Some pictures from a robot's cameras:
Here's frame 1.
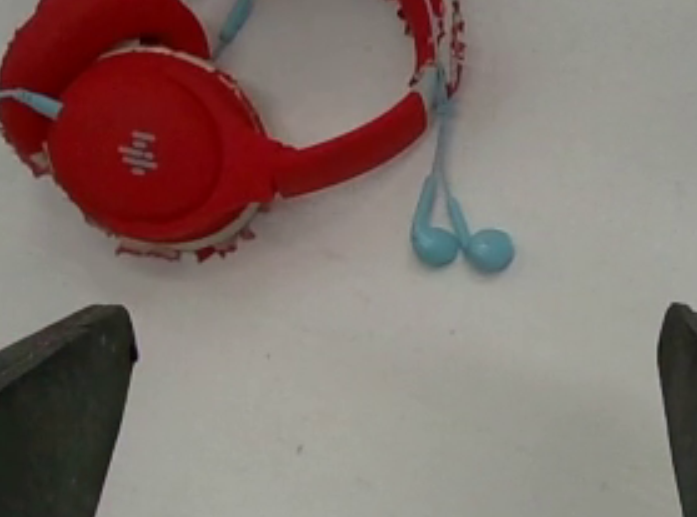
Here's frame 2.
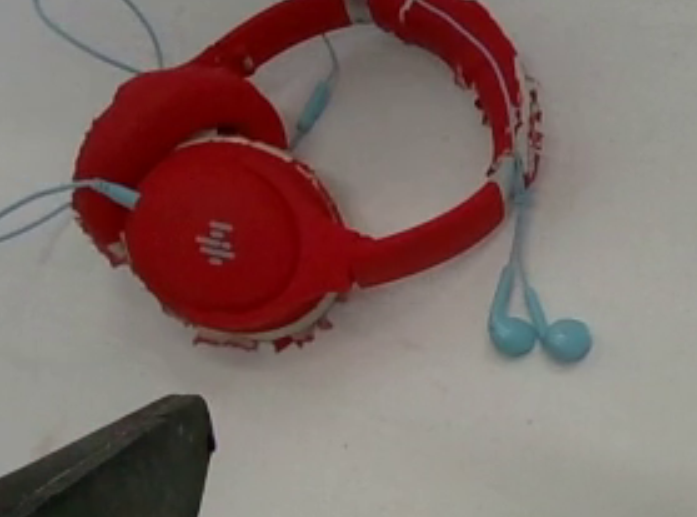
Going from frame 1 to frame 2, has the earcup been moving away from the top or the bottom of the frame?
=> the top
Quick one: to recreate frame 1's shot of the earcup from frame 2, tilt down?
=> yes
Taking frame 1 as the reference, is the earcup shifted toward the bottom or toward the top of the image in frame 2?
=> toward the bottom
